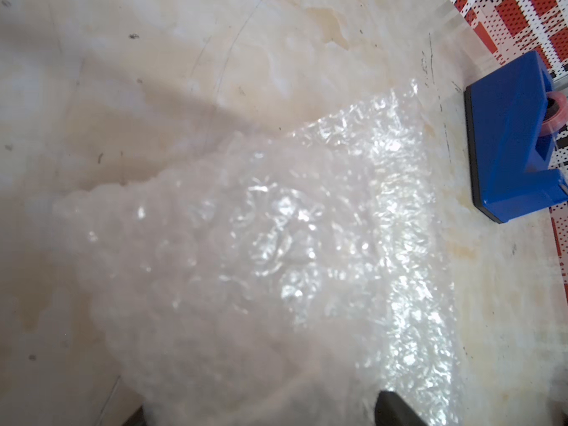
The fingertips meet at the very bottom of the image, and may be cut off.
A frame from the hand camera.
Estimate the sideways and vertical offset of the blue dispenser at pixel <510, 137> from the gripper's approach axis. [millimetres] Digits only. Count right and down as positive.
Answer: 242, -52
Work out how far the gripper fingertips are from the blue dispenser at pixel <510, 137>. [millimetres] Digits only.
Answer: 345
